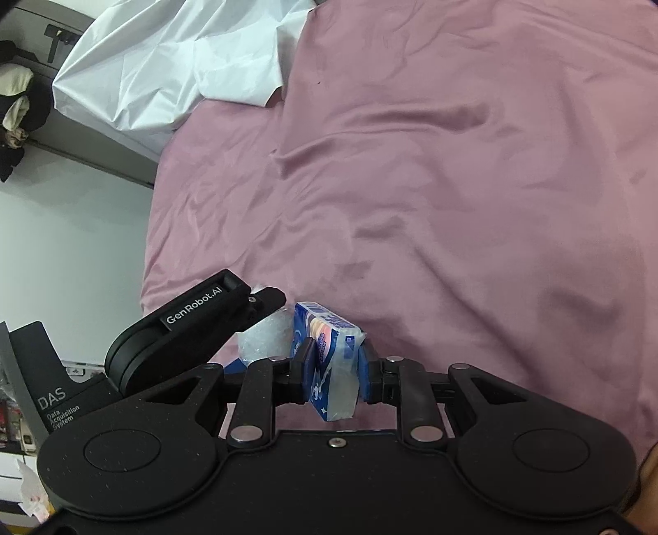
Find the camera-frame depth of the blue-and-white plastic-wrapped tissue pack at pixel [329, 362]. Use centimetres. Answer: ~12.2 centimetres
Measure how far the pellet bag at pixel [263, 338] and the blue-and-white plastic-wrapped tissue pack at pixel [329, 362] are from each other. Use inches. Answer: ~3.7 inches
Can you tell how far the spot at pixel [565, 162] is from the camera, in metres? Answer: ~0.123 metres
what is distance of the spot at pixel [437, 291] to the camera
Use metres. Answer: ~0.157 metres
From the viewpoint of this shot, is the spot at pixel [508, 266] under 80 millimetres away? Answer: no
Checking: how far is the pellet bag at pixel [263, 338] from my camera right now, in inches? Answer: ~8.0 inches
